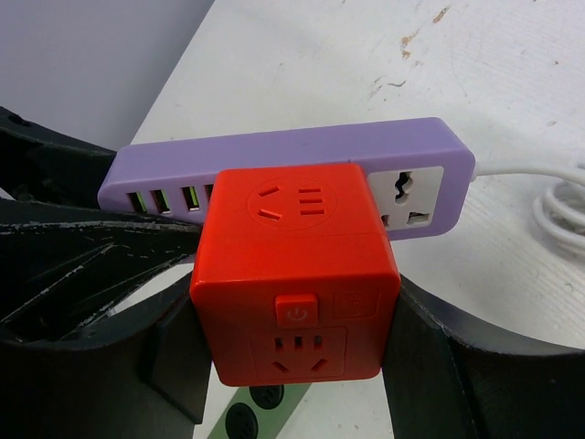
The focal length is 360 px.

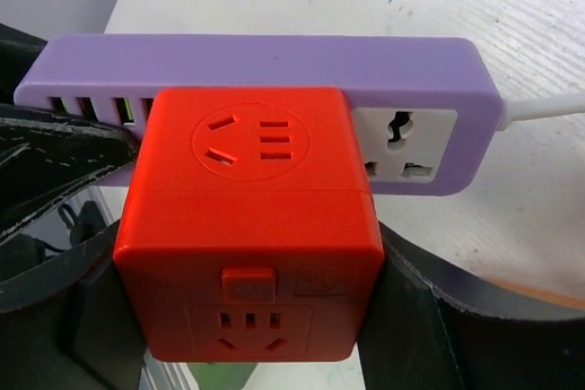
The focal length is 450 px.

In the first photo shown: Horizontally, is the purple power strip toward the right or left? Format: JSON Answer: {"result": "right"}
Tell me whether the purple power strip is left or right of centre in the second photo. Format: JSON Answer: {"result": "left"}
